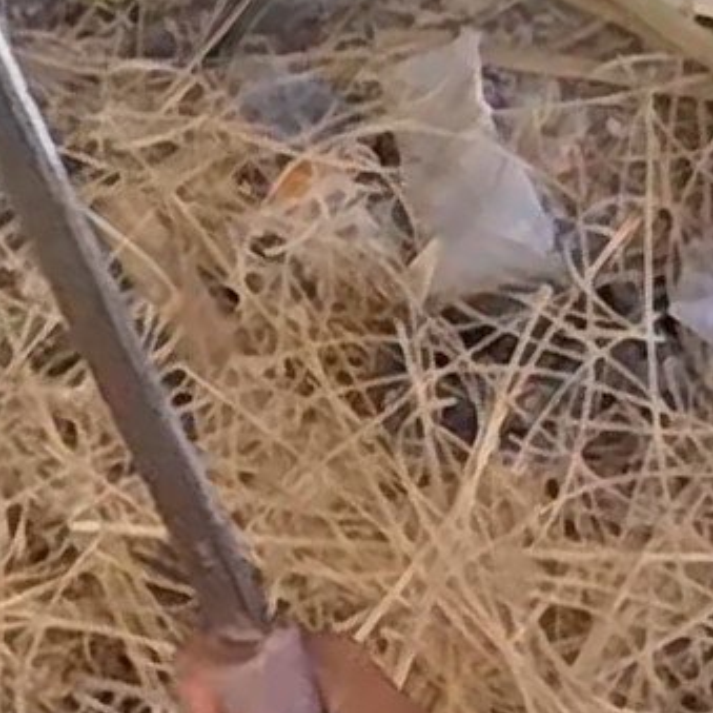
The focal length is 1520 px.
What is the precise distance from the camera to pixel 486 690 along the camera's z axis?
0.83m

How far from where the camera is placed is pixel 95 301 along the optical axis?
45.5 centimetres

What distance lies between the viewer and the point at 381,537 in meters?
0.86

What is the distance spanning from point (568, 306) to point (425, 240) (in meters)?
0.14

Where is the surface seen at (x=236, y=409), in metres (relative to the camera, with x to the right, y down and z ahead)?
(-0.068, 0.029, 0.873)

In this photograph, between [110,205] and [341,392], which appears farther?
[110,205]

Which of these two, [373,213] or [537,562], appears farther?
[373,213]

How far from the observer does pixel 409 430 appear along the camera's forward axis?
905 millimetres

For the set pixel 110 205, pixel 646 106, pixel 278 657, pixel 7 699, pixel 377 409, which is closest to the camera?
pixel 278 657

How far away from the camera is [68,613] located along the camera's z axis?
2.718 ft

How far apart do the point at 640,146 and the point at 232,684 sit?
30.03 inches

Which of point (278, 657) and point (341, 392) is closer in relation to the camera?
point (278, 657)

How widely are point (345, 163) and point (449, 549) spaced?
0.38 metres

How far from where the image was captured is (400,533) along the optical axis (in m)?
0.85

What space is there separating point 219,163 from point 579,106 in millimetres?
297

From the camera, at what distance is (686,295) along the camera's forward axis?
3.511 ft

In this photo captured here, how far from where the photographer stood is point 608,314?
39.76 inches

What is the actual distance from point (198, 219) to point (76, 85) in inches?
10.69

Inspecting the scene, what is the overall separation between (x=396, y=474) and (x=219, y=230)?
0.758ft

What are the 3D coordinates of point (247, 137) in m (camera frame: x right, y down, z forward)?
(-0.080, -0.160, 1.109)

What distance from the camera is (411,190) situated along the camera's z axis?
1.14 meters

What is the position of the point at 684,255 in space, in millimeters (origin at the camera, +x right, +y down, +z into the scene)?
(238, -73, 1087)

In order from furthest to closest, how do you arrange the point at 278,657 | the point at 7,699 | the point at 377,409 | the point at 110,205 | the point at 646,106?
1. the point at 646,106
2. the point at 110,205
3. the point at 377,409
4. the point at 7,699
5. the point at 278,657
